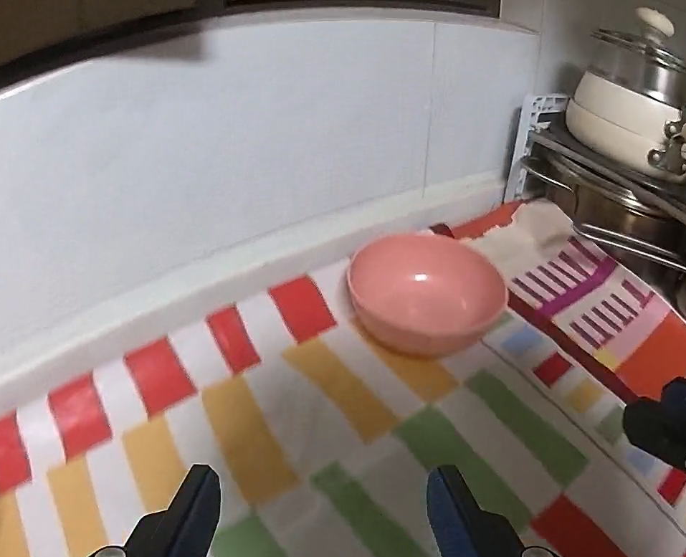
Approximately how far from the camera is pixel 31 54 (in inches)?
7.66

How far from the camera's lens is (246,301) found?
33.9 centimetres

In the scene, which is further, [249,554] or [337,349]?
[337,349]

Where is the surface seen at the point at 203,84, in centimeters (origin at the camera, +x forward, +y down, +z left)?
(26.4, -13.2, 8.9)

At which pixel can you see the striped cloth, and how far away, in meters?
(300, 439), 0.263 meters

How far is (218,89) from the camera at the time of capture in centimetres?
27.2

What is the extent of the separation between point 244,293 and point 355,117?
171 mm

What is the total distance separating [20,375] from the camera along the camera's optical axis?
0.849 feet

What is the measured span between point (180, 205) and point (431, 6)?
0.320 metres

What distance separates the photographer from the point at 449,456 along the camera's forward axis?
0.254 m

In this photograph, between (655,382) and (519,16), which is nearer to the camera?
(655,382)

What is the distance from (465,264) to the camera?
0.353 metres

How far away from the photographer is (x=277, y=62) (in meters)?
0.286

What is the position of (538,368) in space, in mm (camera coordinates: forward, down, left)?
(314, 65, -153)

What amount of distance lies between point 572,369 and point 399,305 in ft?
0.496

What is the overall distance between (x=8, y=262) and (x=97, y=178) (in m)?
0.083

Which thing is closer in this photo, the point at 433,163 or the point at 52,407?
the point at 52,407

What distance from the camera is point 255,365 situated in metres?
0.315
